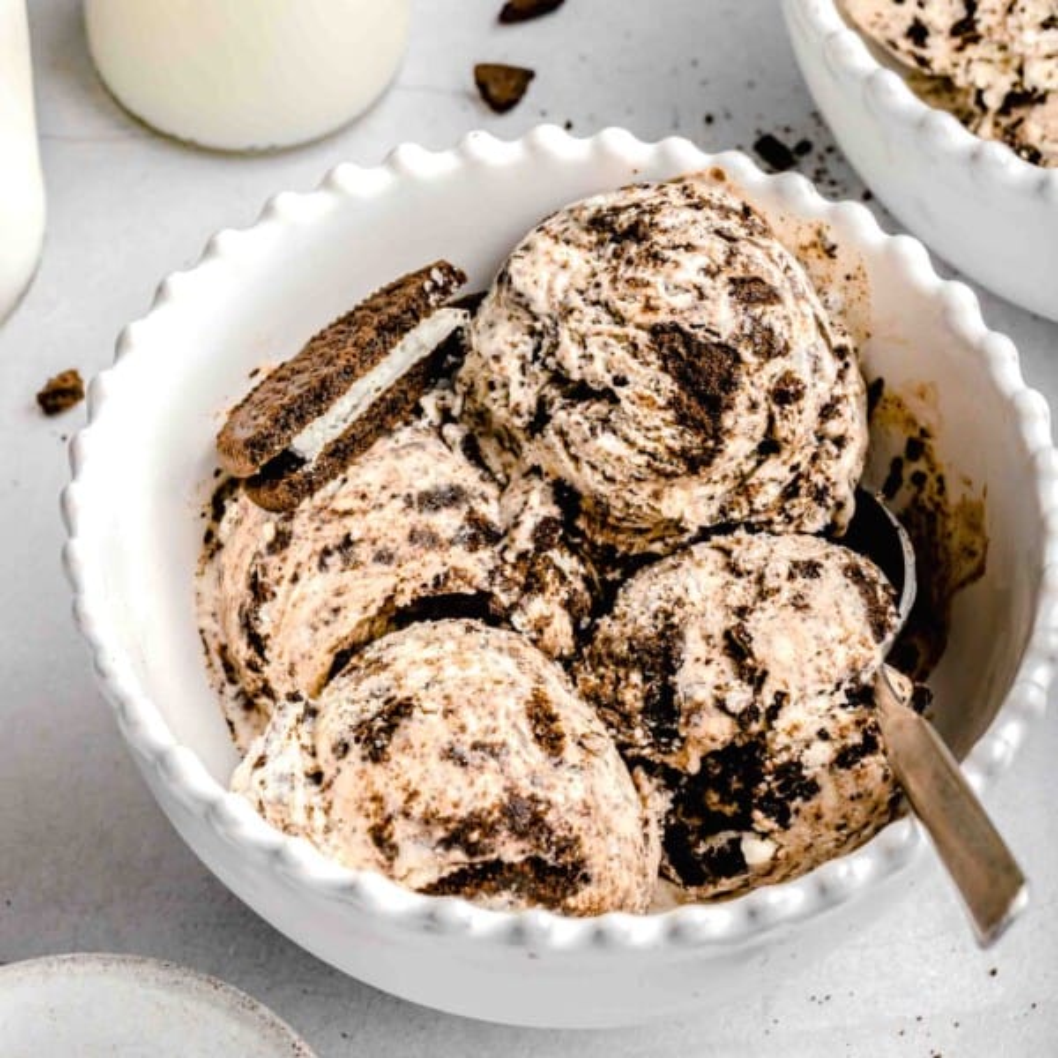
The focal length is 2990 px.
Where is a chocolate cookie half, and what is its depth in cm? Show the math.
Position in the image: (342, 388)
Endpoints: (245, 480), (464, 275)
Span in pixels = √((464 − 245)² + (480 − 275)²) = 300 px
True span ≈ 4.7 cm
Depth = focal length × true span / span in pixels = 2990 × 4.7 / 300 = 46.8 cm
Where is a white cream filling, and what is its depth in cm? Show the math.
Position in the image: (376, 381)
Endpoints: (297, 452), (462, 309)
Span in pixels = √((462 − 297)² + (452 − 309)²) = 218 px
True span ≈ 3.4 cm
Depth = focal length × true span / span in pixels = 2990 × 3.4 / 218 = 46.6 cm
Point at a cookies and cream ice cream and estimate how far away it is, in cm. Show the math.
Position in the image: (568, 577)
Endpoints: (383, 873), (780, 244)
Span in pixels = √((780 − 383)² + (873 − 244)²) = 744 px
True span ≈ 11.3 cm
Depth = focal length × true span / span in pixels = 2990 × 11.3 / 744 = 45.4 cm
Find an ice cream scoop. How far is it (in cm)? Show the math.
Position in the image: (459, 776)
Endpoints: (272, 720), (656, 836)
Span in pixels = √((656 − 272)² + (836 − 720)²) = 401 px
True span ≈ 5.8 cm
Depth = focal length × true span / span in pixels = 2990 × 5.8 / 401 = 43.2 cm
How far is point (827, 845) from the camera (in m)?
0.441
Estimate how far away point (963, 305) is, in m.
0.467
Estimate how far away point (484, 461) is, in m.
0.475
